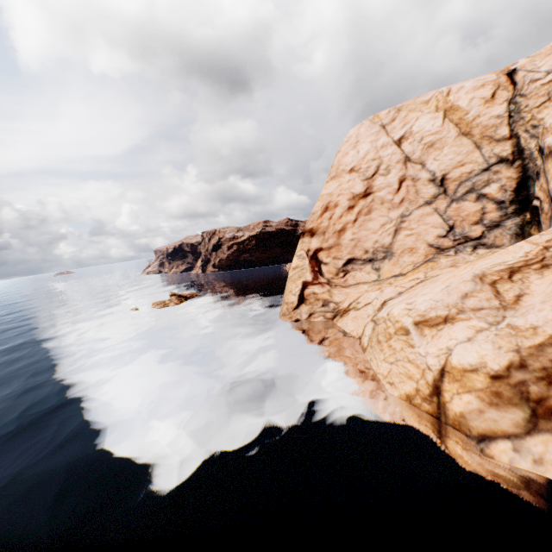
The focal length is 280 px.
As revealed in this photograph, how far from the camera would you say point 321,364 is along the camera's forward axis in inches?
895

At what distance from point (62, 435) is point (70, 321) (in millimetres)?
42767

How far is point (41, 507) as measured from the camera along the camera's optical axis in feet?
42.7

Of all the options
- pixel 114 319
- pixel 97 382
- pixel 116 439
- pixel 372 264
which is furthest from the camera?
pixel 114 319

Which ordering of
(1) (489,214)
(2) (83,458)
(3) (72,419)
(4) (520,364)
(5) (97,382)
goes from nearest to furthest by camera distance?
1. (4) (520,364)
2. (2) (83,458)
3. (3) (72,419)
4. (5) (97,382)
5. (1) (489,214)

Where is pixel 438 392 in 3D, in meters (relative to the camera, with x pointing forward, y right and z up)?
(15.17, 8.94, -6.42)

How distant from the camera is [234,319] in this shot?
3872 cm

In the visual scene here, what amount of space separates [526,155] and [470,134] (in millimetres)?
6661

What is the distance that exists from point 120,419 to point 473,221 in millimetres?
39047

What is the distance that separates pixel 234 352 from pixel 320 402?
1207 centimetres

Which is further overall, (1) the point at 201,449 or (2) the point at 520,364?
(1) the point at 201,449

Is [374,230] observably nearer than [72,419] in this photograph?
No

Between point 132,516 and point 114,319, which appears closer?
point 132,516

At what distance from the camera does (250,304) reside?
4566 cm

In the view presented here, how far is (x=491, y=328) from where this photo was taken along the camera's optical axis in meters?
15.1

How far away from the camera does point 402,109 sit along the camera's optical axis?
41.7m

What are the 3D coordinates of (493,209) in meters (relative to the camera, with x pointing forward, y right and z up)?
(30.41, 23.99, 7.36)

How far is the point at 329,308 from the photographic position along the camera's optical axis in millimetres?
33938

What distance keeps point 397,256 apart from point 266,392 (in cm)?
2541

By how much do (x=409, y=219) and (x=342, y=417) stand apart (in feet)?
94.5

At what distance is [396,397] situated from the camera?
1734 cm

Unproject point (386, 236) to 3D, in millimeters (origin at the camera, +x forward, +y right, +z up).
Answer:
(37469, 15046, 5328)

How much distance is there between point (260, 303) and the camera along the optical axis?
4594cm
